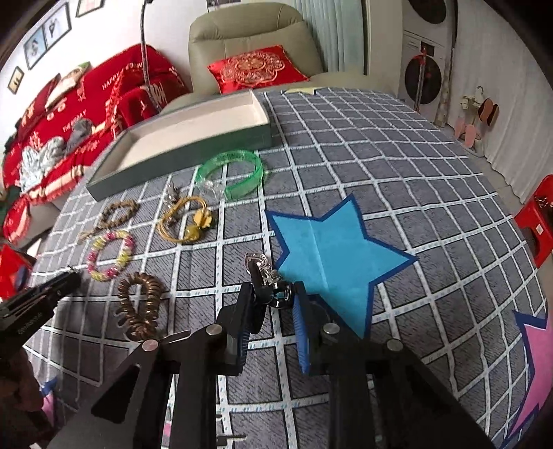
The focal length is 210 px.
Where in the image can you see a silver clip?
(268, 280)

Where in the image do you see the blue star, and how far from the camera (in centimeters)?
[332, 256], 15.7 centimeters

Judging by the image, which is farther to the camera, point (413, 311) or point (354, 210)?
point (354, 210)

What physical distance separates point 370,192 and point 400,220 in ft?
0.140

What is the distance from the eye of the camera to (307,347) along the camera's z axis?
0.066 meters

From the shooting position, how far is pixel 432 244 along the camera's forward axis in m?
0.149

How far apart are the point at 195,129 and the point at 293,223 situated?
0.280 m

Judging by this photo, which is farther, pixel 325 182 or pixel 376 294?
pixel 325 182

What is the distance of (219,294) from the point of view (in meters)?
0.149

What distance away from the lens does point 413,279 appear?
135 millimetres

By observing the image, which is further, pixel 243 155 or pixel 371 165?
pixel 243 155

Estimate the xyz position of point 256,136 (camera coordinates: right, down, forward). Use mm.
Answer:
(-17, -122, 242)

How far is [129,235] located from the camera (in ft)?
0.629

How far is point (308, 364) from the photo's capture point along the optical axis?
0.061 meters

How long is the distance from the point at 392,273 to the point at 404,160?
168mm

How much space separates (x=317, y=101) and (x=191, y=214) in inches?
13.82

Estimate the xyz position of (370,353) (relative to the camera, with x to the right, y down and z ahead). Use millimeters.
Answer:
(34, 40, 58)

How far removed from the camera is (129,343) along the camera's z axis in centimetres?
12.8

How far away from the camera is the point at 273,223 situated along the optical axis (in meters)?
0.183
